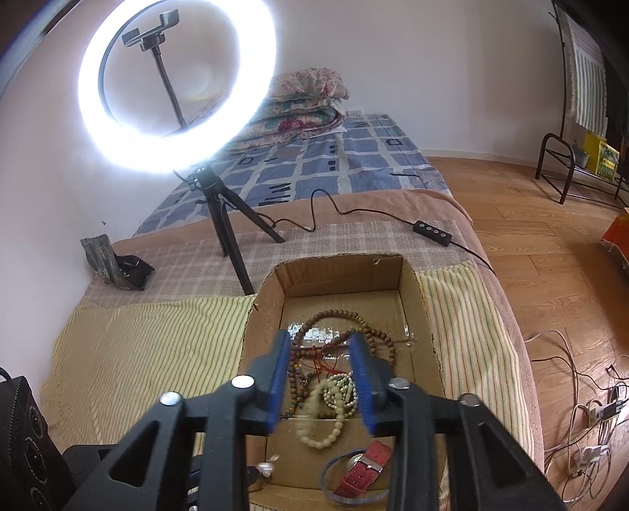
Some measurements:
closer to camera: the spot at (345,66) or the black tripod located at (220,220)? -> black tripod located at (220,220)
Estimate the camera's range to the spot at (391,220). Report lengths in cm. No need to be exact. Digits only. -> 42
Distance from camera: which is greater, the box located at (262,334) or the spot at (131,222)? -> spot at (131,222)
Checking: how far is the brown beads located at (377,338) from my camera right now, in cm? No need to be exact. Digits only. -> 26
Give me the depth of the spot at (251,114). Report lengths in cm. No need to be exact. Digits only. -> 22
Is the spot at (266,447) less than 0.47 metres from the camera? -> Yes.
